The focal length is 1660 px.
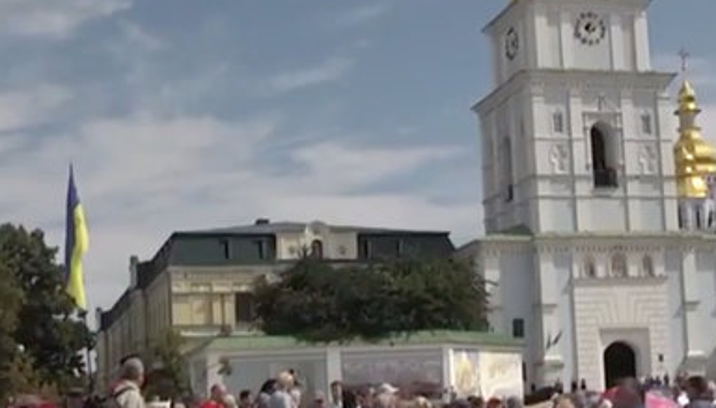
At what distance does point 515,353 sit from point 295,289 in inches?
467

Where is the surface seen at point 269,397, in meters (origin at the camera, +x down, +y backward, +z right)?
(2.27, -19.49, -1.04)

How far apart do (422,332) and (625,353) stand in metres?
19.3

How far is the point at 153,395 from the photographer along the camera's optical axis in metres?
20.6

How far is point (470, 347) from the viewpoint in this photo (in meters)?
61.0

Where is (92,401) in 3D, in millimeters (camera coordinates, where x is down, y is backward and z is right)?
(2047, -17269, -2753)

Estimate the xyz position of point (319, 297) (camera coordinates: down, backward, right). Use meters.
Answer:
(3.91, -69.74, -1.60)

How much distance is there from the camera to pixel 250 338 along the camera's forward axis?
206 ft

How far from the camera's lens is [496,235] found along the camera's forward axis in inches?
3070

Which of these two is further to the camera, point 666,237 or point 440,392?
point 666,237

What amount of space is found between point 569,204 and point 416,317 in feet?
46.2

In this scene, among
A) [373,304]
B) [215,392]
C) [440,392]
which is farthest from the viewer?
[373,304]

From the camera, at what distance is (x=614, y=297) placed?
77.8 m

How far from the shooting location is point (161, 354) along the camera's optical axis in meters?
75.3

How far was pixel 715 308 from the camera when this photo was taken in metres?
79.1

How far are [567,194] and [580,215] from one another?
3.81 ft

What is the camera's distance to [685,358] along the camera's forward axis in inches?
3081

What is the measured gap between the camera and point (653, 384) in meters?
22.8

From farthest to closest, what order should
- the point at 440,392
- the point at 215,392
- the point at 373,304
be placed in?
the point at 373,304
the point at 440,392
the point at 215,392

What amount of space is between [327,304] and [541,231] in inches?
541

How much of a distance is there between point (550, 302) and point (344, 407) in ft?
191

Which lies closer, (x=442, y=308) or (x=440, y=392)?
(x=440, y=392)
